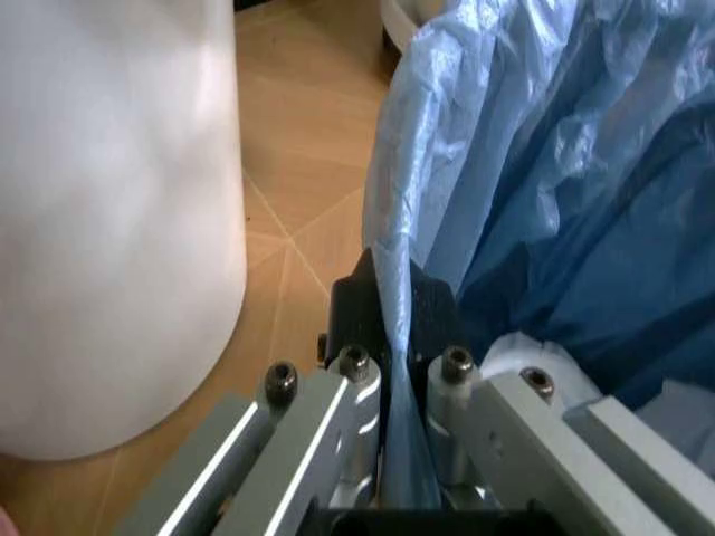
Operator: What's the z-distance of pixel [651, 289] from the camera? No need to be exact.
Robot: 21 centimetres
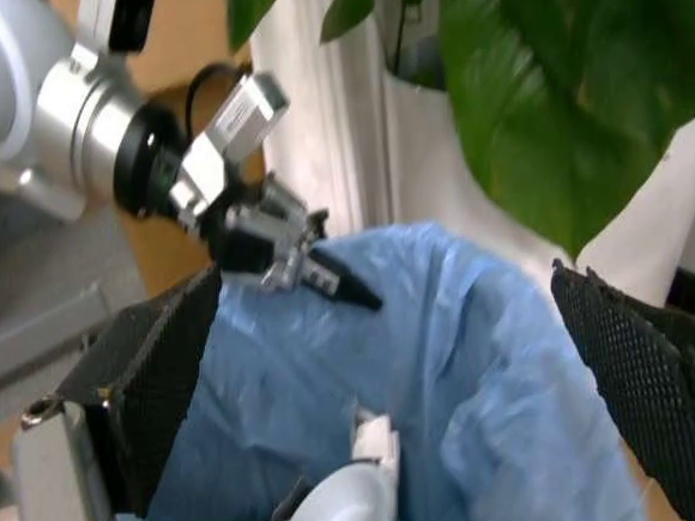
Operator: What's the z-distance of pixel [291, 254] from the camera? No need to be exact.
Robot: 28 centimetres
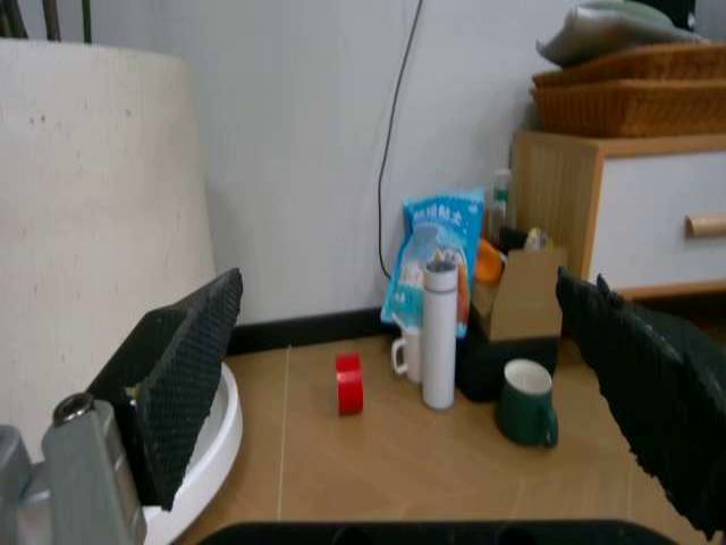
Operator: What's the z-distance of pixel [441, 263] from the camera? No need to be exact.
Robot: 70 centimetres
